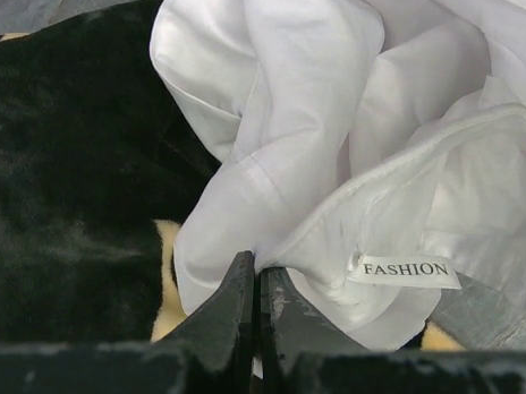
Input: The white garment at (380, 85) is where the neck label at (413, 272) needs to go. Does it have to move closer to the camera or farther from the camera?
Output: farther
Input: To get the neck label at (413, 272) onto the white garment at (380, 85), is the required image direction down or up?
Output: up
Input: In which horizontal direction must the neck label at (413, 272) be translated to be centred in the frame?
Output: left
